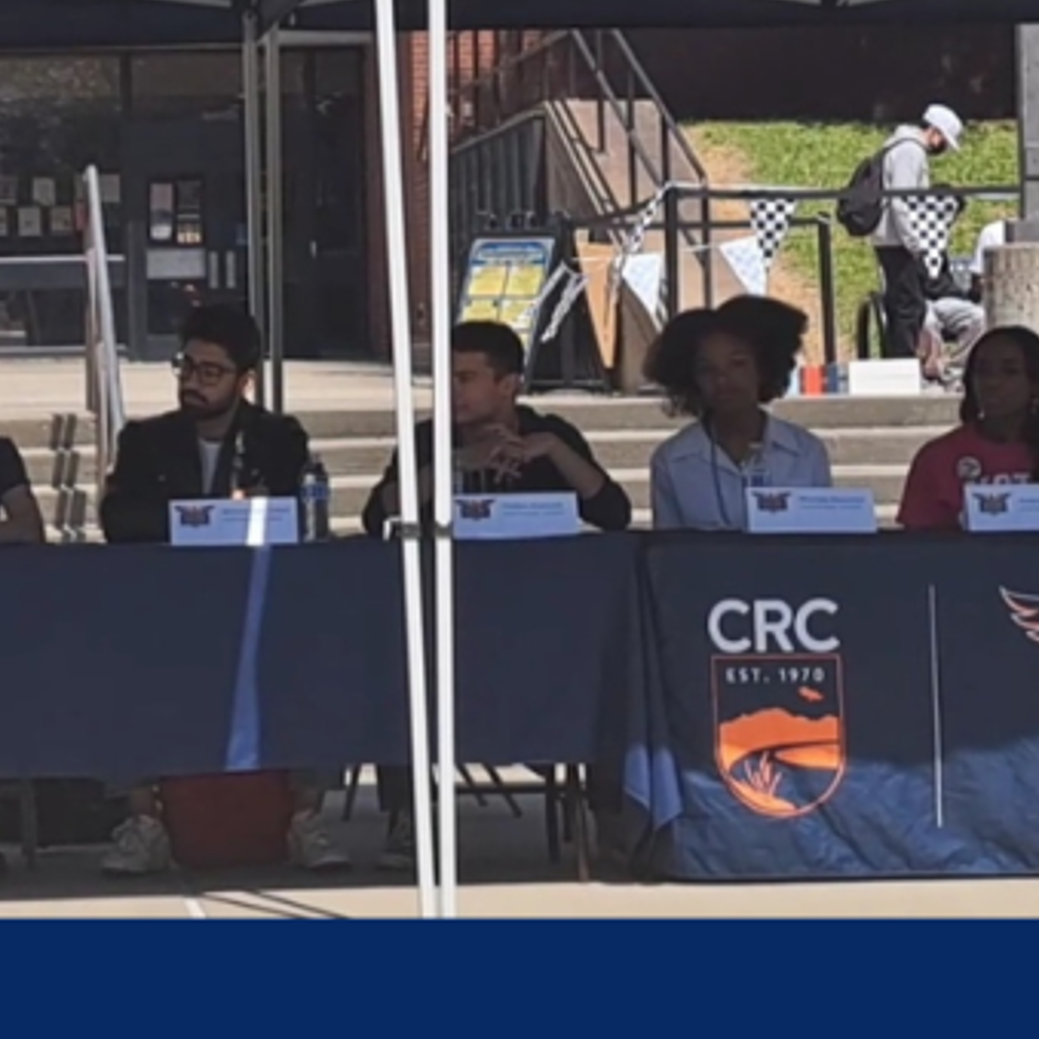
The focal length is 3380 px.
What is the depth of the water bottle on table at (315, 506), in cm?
955.5
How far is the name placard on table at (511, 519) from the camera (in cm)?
922.7
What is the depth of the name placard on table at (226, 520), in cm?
913.3
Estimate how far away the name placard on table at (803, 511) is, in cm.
921.9
